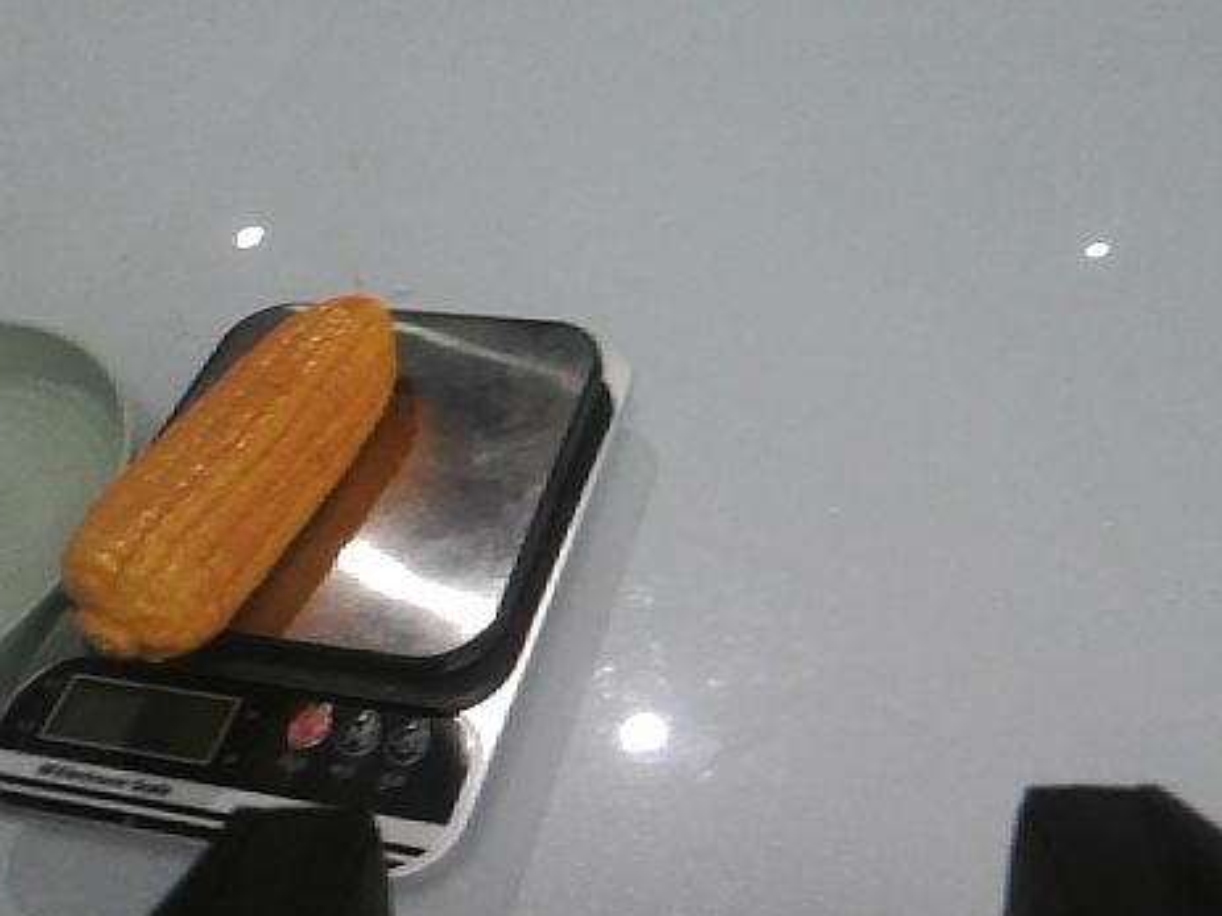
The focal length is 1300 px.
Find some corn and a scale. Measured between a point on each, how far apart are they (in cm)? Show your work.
Corn: at (186, 534), depth ≈ 34.1 cm
Scale: at (362, 685), depth ≈ 36.0 cm
Offset in the image plane ≈ 5.9 cm
Depth offset = 36.0 - 34.1 = 1.9 cm
Total distance = √(offset in the image plane² + depth offset²) = √(5.9² + 1.9²) = 6.2 cm
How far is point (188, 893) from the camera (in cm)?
9.6
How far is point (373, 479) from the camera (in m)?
0.396
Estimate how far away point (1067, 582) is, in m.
0.385
